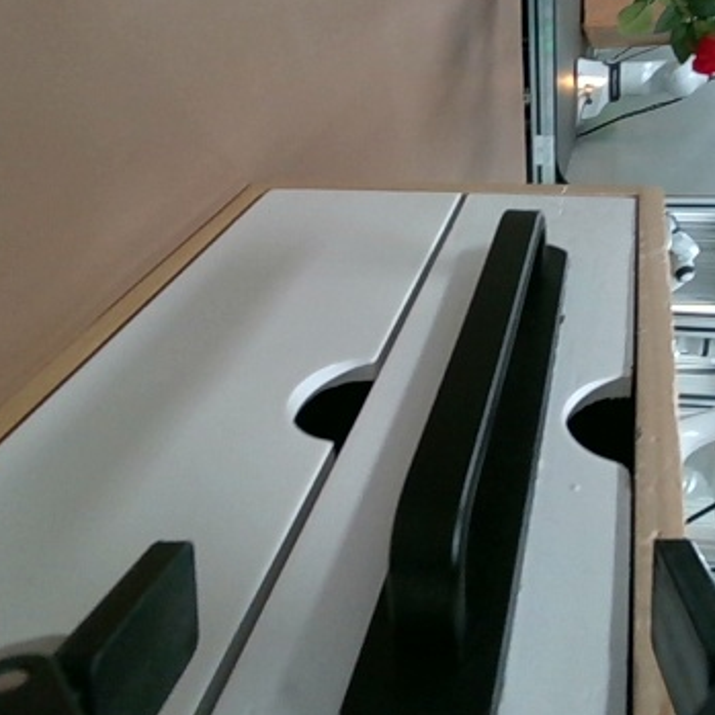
(1) Quick one: fingertip distance to the handle seen at [472, 474] in cm?
Solution: 2.0
